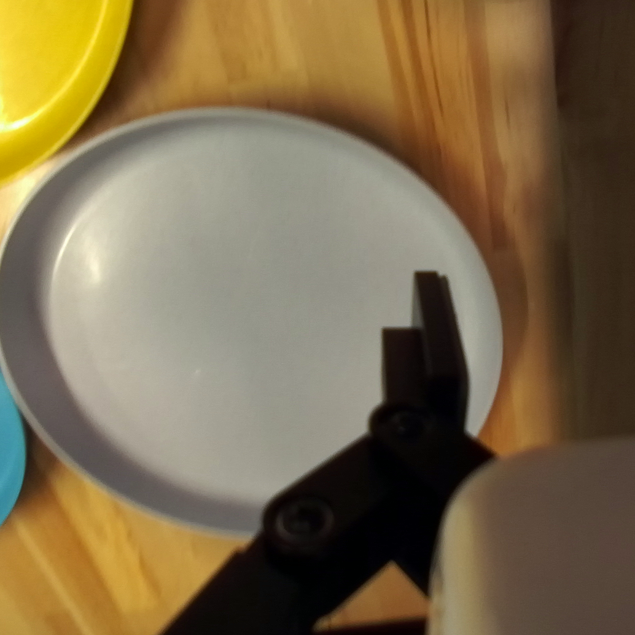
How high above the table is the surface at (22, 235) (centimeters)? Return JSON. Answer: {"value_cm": 1.9}
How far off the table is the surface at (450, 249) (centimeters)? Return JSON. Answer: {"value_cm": 0.0}
